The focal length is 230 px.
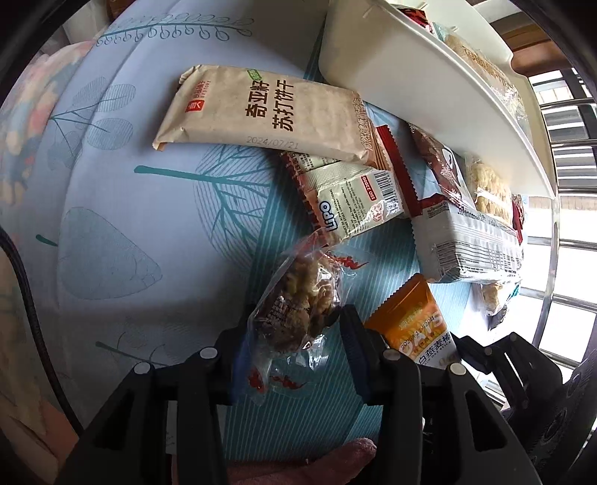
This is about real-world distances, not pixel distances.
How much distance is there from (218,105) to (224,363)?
114 millimetres

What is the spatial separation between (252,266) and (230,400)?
0.249 feet

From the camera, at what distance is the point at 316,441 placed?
15.2 centimetres

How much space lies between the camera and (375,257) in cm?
14.5

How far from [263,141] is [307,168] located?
1.10 inches

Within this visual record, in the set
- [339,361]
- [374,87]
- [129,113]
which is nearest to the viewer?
[129,113]

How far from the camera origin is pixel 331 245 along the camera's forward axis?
12.1 cm

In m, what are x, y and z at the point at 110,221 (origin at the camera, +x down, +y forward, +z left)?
(-0.018, 0.098, 0.106)

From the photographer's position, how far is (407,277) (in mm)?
157

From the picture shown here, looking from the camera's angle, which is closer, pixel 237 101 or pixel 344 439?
pixel 237 101

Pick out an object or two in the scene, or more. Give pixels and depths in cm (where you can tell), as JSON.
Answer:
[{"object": "cracker pack", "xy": [269, 116], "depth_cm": 9.6}, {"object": "Lipo packet", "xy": [355, 202], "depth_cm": 12.3}, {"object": "patterned cloth", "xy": [112, 209], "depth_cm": 9.8}, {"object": "clear nut bag", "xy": [295, 310]}, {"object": "white bin", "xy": [392, 75], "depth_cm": 9.4}]

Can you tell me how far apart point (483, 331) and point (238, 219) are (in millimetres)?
312

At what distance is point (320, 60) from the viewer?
11.4 centimetres

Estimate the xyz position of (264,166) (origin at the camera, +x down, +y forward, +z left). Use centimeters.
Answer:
(-4.9, 12.1, 1.8)

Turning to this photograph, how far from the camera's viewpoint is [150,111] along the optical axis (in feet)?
0.32

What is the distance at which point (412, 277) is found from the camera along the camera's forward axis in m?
0.12

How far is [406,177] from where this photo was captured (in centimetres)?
13.4

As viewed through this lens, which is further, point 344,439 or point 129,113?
point 344,439
